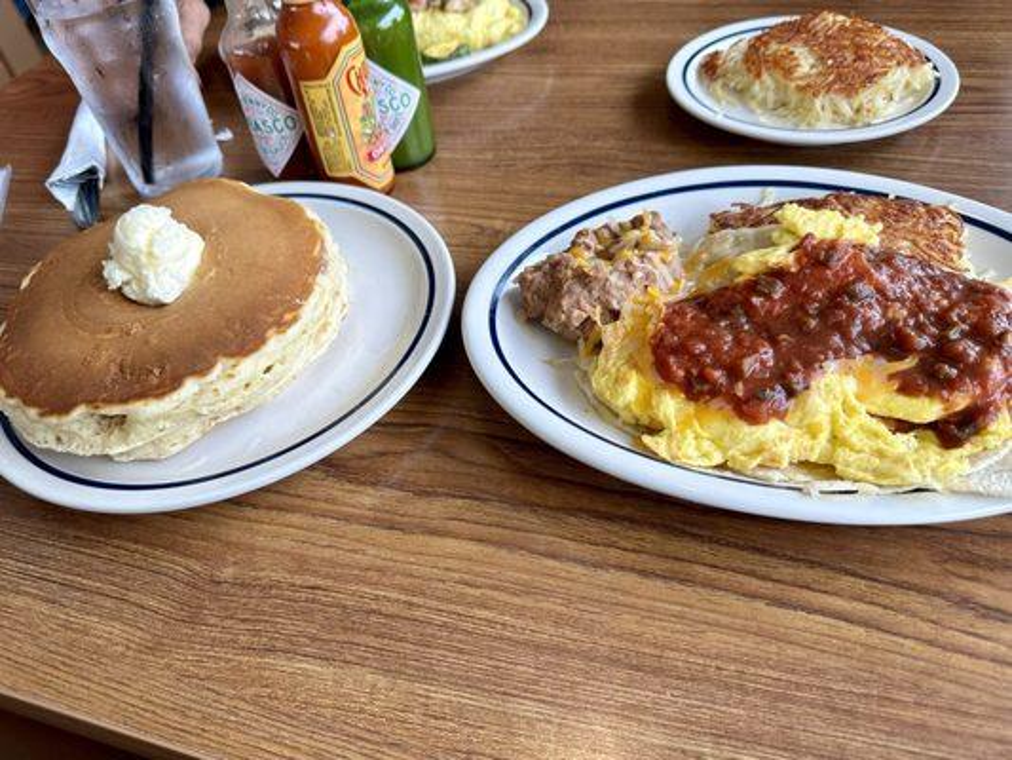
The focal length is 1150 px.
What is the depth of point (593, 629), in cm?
45.3
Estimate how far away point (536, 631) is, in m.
0.46
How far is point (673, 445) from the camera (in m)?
0.48
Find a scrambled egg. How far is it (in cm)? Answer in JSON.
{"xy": [809, 415], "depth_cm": 47.4}
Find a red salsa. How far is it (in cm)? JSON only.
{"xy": [842, 323], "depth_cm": 48.7}
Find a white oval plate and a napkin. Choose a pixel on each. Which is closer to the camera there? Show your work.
White oval plate: pixel (788, 133), depth ~ 64.6 cm
Napkin: pixel (80, 170), depth ~ 71.6 cm
Compare the depths: 64.6 < 71.6
Closer: white oval plate
